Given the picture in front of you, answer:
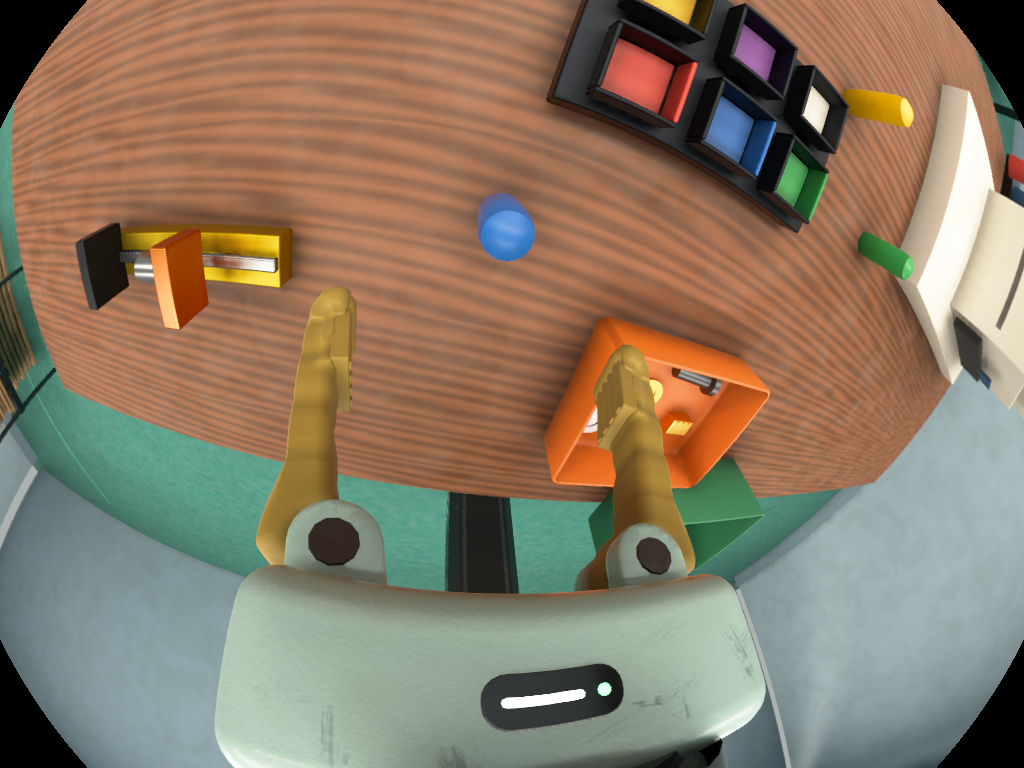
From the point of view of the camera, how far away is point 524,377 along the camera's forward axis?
0.263 metres

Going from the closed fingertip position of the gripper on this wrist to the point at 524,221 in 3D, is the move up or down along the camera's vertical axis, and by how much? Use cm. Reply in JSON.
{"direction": "up", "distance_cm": 5.3}

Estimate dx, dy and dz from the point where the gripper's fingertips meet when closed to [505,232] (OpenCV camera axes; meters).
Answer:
(0.008, -0.047, -0.001)

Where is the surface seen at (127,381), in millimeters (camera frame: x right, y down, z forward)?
(-441, -3, 217)

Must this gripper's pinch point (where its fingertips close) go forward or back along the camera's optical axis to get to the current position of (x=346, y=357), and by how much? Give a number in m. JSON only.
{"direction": "back", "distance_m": 0.046}

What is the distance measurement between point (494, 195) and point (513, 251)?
54mm

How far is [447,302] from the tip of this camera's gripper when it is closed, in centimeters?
9.8

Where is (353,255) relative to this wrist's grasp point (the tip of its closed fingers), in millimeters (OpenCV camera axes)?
(-89, -65, 57)

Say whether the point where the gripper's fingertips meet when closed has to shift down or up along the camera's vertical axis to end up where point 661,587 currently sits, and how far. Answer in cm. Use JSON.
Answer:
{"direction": "down", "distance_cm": 5.1}

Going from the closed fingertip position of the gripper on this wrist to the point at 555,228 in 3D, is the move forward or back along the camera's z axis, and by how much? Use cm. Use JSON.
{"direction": "forward", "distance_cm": 5.9}

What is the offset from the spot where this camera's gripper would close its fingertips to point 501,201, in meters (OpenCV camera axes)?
(0.006, -0.069, 0.011)

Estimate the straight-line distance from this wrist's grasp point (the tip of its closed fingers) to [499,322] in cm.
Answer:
10.1

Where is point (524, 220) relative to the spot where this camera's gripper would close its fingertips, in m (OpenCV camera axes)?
(0.016, -0.053, -0.001)

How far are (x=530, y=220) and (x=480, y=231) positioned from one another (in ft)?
0.072

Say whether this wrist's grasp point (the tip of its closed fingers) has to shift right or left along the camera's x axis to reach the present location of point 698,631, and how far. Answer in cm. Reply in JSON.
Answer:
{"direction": "right", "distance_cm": 4.1}

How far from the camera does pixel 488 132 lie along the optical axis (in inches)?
6.09

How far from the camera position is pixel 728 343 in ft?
0.848

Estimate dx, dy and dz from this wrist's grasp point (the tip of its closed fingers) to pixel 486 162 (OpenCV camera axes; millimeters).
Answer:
(-4, -108, 31)

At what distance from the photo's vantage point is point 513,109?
147mm
